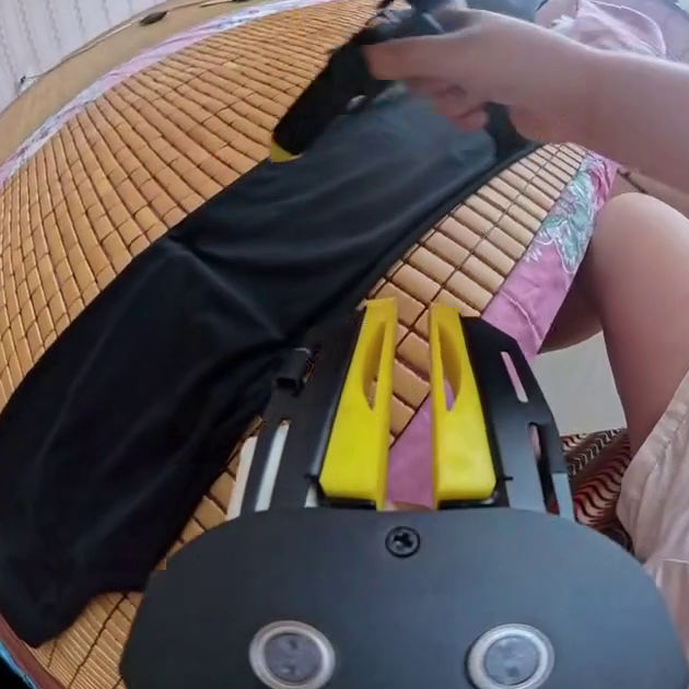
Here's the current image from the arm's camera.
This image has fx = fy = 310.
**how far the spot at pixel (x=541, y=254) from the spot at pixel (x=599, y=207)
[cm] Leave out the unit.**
18.2

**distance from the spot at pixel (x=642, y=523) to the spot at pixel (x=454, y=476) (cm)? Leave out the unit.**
25.4

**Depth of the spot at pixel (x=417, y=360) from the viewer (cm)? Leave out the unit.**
22.5

